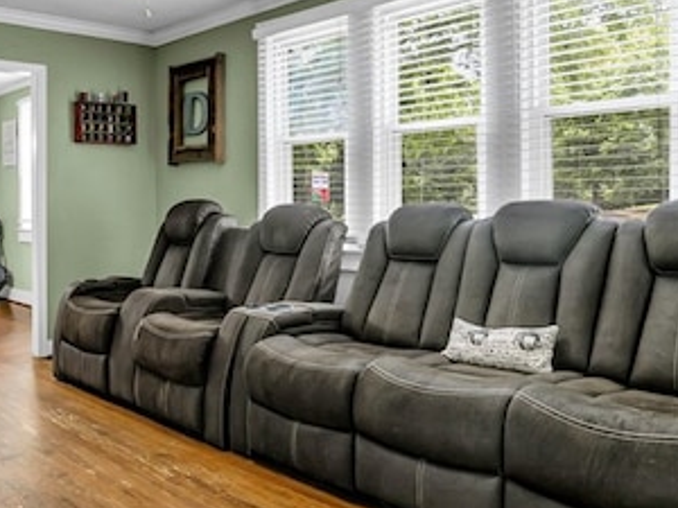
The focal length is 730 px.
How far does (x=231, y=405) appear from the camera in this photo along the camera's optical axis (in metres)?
3.36

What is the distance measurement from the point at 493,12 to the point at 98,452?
112 inches

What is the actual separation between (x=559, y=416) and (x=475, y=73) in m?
2.10

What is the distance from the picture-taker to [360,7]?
4.29m

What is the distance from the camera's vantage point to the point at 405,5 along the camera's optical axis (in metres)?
4.09

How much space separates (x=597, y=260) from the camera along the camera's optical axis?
2.90m

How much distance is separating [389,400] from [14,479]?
1583 mm

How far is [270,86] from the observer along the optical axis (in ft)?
16.0

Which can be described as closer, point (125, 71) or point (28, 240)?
point (125, 71)

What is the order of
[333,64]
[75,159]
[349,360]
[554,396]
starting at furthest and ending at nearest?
[75,159] > [333,64] > [349,360] > [554,396]

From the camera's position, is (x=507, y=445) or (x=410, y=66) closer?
(x=507, y=445)

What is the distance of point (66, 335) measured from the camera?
4.45 metres

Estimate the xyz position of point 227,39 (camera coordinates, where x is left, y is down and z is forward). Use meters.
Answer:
(0.84, -1.59, 5.22)

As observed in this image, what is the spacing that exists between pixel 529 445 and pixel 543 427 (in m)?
0.07

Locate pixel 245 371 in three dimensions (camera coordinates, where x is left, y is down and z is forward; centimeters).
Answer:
(43, 52, 327)

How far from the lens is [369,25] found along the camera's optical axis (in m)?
4.28

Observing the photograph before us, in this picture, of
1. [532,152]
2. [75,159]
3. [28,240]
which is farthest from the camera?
[28,240]

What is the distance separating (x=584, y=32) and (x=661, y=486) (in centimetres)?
213

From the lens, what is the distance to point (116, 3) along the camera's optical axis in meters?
4.85

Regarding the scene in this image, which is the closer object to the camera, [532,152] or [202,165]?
[532,152]

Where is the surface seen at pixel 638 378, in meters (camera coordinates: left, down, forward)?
(-1.01, 0.42, 2.66)

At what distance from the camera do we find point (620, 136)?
332cm

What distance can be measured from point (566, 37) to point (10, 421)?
3.35 meters
